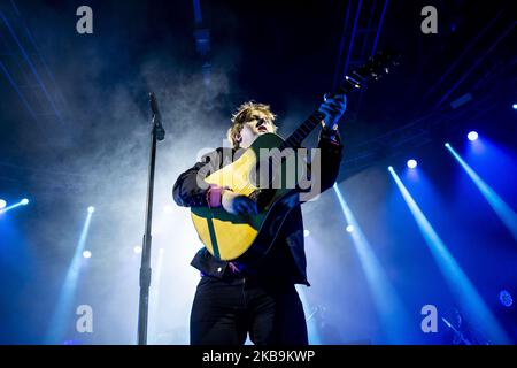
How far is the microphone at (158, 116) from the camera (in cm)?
296.7
